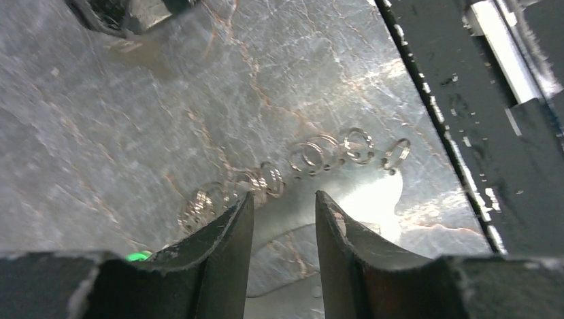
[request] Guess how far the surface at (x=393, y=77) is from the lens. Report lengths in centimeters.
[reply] 18.6
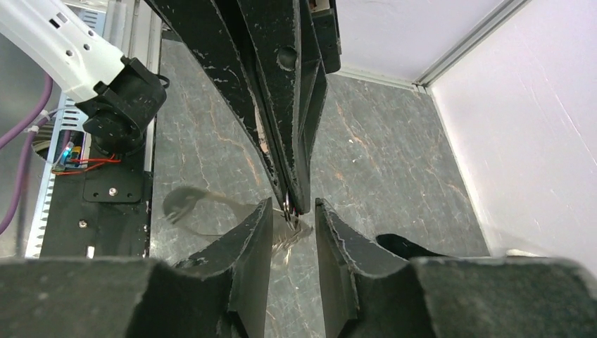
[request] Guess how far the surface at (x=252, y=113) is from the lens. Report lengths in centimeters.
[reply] 13.2
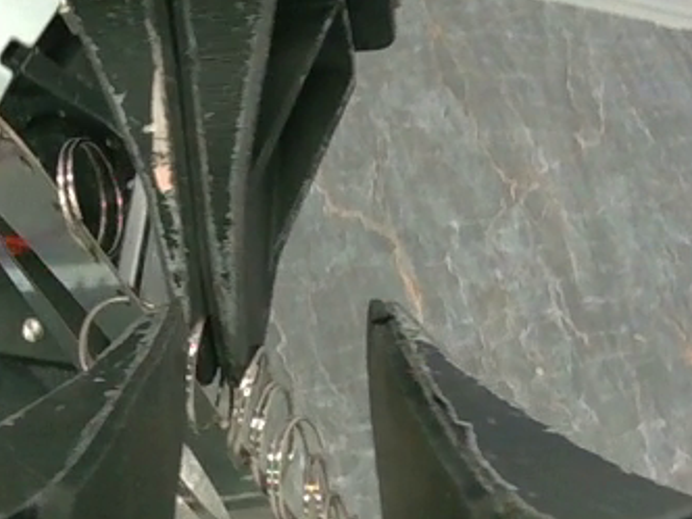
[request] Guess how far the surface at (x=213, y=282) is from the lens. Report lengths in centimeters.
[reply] 16.5
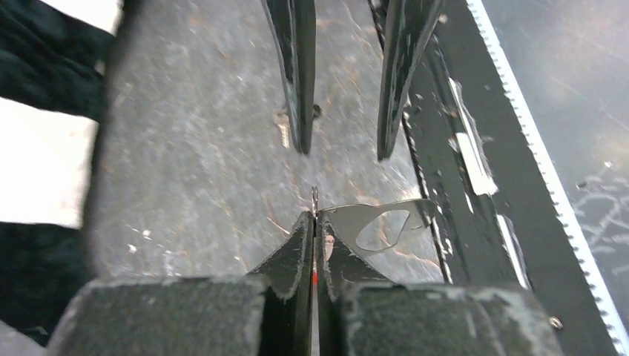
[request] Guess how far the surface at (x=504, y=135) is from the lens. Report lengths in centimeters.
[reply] 33.6
